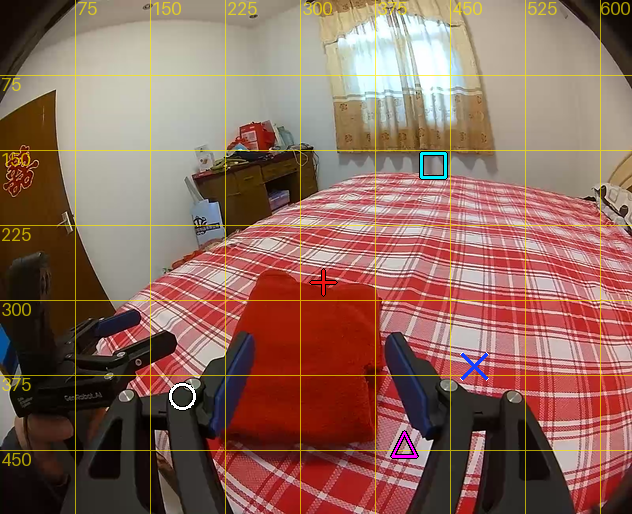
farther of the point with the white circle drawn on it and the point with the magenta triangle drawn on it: The point with the magenta triangle drawn on it.
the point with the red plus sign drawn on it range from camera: 451 mm.
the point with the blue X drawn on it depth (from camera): 229 mm.
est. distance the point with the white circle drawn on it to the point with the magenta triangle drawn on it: 207 mm.
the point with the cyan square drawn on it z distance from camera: 1868 mm.
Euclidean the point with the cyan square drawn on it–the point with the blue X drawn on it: 2138 mm.
